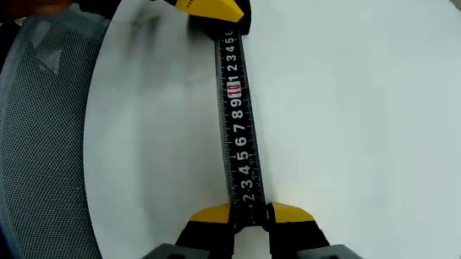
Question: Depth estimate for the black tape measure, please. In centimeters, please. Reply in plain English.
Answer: Seen from the camera, the black tape measure lies at a depth of 11.8 cm.

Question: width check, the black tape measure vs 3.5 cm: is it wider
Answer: no

